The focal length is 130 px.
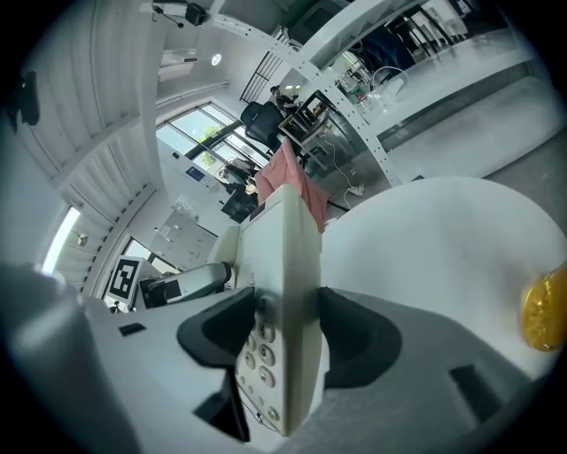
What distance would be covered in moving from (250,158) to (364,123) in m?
5.048

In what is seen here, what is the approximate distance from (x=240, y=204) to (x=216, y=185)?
86.5cm

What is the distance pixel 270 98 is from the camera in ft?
15.376

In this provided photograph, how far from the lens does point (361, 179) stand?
117.7cm

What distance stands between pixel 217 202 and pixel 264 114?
8.429 feet

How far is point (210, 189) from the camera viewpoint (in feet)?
10.590

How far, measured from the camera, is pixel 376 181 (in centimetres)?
107.1

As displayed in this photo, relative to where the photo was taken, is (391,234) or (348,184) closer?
(391,234)

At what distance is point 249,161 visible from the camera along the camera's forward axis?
4.115 meters

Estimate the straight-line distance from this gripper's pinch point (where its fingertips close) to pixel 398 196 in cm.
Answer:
25.8

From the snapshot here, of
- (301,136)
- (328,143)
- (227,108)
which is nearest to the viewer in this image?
(301,136)

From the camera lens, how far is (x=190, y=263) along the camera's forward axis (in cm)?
217.3

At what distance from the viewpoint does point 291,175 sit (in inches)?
36.19

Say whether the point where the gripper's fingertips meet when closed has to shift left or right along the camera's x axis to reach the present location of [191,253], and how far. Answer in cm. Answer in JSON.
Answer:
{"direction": "left", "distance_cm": 178.3}

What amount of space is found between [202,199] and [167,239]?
4.452 feet

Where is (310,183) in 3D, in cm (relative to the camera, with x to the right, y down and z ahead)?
(18.8, -29.5, 96.0)

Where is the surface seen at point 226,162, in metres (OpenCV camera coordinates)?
(-1.910, -1.957, 3.937)

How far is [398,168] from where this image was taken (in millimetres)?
759

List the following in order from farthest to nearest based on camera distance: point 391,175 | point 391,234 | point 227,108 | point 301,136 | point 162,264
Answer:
point 227,108
point 162,264
point 301,136
point 391,175
point 391,234

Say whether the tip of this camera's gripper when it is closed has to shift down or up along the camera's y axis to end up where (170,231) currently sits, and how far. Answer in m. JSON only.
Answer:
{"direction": "down", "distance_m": 0.119}

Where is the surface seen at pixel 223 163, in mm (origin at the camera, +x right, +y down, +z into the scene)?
(-1988, -1920, 3909)

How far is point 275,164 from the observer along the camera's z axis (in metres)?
1.149

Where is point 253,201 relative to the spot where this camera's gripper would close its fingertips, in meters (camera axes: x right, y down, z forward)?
(-0.884, -0.656, 3.619)

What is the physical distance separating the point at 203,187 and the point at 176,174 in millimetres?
802

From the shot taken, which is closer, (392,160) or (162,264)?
(392,160)

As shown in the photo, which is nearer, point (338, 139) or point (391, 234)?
point (391, 234)

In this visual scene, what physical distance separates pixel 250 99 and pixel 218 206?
581.9 cm
